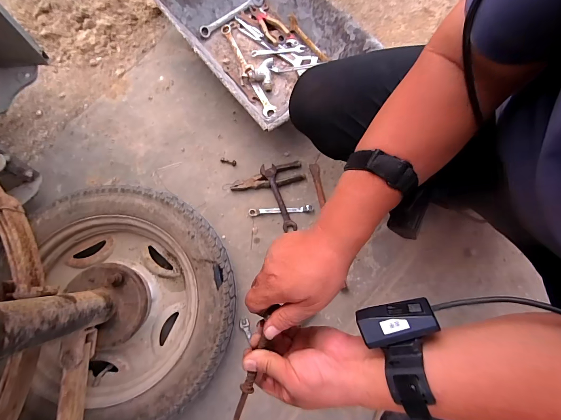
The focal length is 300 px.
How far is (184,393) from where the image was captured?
1.623ft

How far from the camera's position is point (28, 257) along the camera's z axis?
449 mm

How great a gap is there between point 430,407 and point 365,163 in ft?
0.745

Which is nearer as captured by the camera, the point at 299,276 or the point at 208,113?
the point at 299,276

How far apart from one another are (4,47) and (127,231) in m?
0.483

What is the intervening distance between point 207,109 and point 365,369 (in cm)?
64.4

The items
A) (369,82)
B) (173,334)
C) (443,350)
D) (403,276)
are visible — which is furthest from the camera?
(403,276)

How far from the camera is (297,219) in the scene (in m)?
0.646

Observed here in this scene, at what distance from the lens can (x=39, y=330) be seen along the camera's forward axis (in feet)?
1.064

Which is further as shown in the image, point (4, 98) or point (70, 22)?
point (70, 22)

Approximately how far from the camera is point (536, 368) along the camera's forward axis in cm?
22.8

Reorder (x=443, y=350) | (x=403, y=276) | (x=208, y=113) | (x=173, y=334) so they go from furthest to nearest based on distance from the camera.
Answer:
(x=208, y=113), (x=403, y=276), (x=173, y=334), (x=443, y=350)

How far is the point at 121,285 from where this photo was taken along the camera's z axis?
0.515 m

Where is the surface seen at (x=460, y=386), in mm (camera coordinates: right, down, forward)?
(152, 149, 251)

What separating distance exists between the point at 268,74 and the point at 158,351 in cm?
65.1

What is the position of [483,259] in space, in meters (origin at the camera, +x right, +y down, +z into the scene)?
(0.431, 0.104, 0.631)

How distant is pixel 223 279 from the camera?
543 mm

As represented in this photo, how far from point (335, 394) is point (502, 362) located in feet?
0.489

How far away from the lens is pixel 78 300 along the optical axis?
0.410 m

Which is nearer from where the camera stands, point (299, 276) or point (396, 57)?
point (299, 276)

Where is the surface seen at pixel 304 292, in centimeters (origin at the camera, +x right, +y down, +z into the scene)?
(2.4, 8.2, 29.6)

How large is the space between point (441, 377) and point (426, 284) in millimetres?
378

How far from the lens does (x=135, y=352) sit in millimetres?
547
